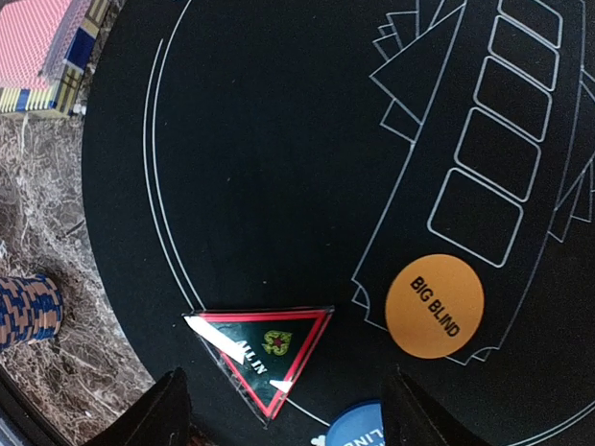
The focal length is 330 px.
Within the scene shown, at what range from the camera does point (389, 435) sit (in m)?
0.084

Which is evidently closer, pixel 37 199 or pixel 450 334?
pixel 450 334

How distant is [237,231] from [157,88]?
0.090 metres

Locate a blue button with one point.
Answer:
[356,429]

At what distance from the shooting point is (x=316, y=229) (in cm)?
14.6

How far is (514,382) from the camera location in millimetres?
135

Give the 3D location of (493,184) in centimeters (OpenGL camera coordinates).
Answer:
(9.6, 1.9, -14.0)

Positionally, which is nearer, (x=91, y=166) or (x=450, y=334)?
(x=450, y=334)

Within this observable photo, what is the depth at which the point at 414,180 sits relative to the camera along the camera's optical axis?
144 millimetres

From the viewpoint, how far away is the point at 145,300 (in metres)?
0.152

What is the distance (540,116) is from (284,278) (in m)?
0.161

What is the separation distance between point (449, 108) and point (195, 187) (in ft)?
0.427

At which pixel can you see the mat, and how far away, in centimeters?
(273, 136), 15.0 centimeters

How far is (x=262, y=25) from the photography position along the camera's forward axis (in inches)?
6.00

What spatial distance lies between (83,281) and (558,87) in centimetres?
29.6

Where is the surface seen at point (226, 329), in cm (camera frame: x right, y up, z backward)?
(-3.3, -5.0, -14.6)

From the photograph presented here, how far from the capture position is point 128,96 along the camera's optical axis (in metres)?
0.158

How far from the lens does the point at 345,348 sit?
0.470 ft
